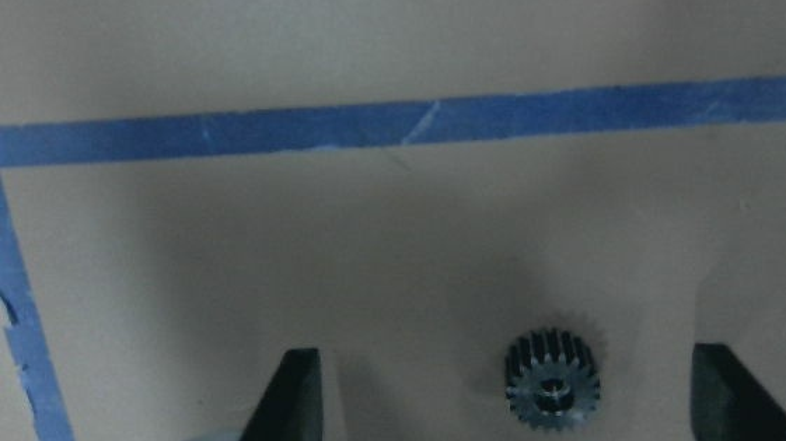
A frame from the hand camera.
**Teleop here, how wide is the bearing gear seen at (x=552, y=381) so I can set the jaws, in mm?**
Somewhere near 21 mm.

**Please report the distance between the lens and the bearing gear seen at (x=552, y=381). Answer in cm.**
15.3 cm.

